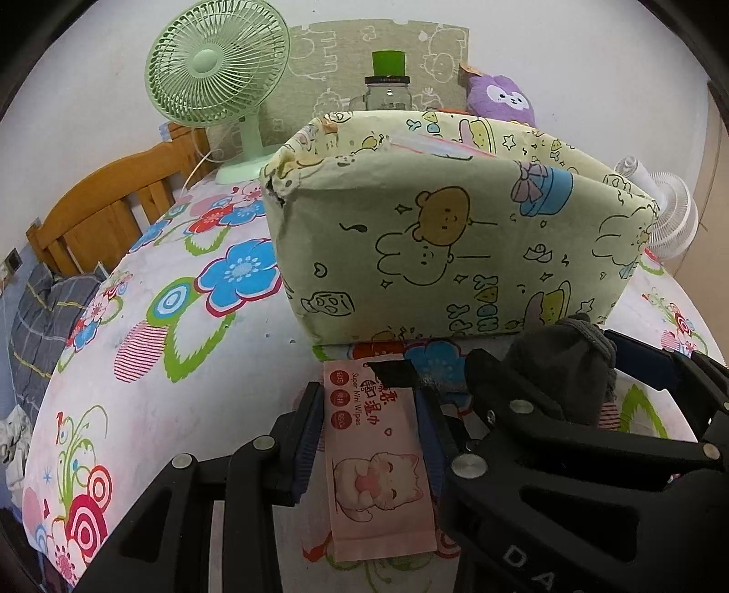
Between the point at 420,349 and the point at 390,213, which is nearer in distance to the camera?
the point at 390,213

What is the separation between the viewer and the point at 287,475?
0.216ft

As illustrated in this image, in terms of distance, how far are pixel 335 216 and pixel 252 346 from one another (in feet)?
0.33

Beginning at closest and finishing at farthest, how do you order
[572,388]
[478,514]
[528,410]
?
[478,514] < [528,410] < [572,388]

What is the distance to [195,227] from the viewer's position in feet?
0.90

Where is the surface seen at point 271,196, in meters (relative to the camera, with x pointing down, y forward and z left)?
(-0.038, 0.078, 0.030)

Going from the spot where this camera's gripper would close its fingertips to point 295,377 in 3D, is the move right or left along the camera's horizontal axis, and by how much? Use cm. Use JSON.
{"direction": "left", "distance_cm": 3.7}

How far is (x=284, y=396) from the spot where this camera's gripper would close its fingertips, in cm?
4.1

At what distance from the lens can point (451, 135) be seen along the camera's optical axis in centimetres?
18.3

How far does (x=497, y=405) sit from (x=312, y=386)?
73 mm

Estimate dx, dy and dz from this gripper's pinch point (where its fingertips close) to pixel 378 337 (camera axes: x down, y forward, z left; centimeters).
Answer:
(-2.6, 0.9, -0.6)

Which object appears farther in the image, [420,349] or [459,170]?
[420,349]

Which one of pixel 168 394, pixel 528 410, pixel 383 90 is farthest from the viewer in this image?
pixel 383 90

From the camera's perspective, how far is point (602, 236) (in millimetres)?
90

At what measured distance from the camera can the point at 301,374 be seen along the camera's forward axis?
0.14m

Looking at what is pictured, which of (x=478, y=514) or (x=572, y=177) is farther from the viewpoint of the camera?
(x=572, y=177)

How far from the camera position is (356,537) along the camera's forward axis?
85 mm

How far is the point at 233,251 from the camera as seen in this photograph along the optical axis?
22.5 centimetres

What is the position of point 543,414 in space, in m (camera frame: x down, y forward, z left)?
(0.026, 0.062, -0.048)

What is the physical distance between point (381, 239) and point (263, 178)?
45 millimetres

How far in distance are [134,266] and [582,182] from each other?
382 mm

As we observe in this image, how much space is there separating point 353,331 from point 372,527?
0.09 metres

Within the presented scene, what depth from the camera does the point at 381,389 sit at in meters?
0.12

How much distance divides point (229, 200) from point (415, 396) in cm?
34.4

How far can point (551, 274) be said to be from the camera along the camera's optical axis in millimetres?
109

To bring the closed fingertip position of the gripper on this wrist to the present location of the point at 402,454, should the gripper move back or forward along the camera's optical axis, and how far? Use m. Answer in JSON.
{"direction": "back", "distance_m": 0.029}

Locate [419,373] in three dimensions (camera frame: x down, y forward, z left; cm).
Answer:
(2.7, 13.6, -2.6)
